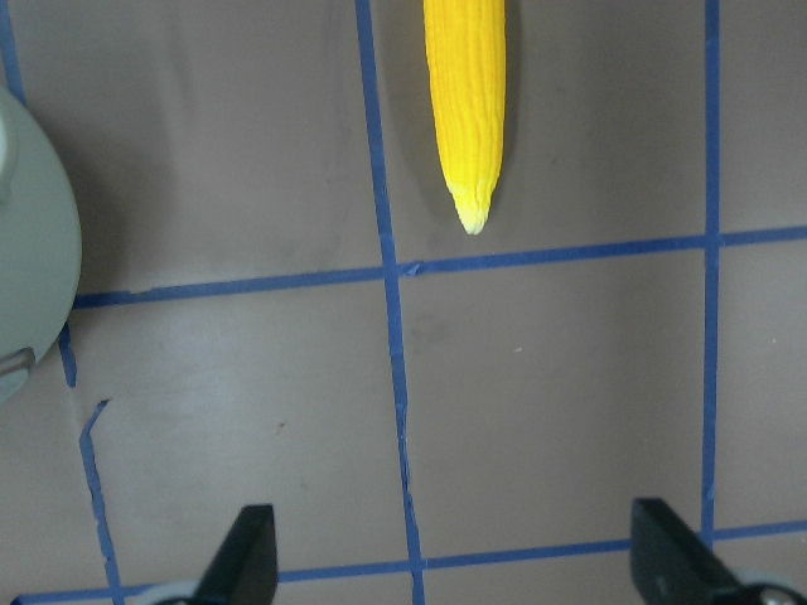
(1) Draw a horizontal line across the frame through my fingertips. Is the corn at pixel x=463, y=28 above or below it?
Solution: above
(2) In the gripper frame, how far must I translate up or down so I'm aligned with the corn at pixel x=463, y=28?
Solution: up: 20.5 cm
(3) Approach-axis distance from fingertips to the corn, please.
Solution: approximately 21.0 cm
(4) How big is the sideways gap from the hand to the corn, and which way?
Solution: right: 2.2 cm
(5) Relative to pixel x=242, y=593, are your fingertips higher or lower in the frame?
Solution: higher
